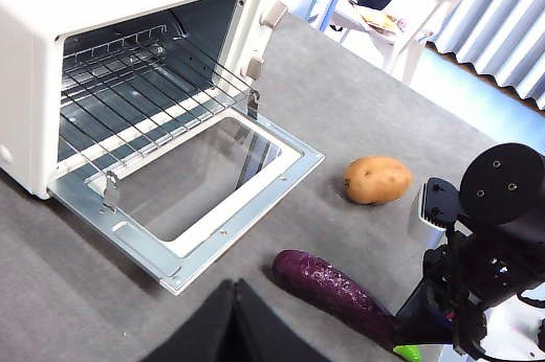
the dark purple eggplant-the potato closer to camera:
the dark purple eggplant
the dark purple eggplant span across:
4.0 cm
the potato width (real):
6.0 cm
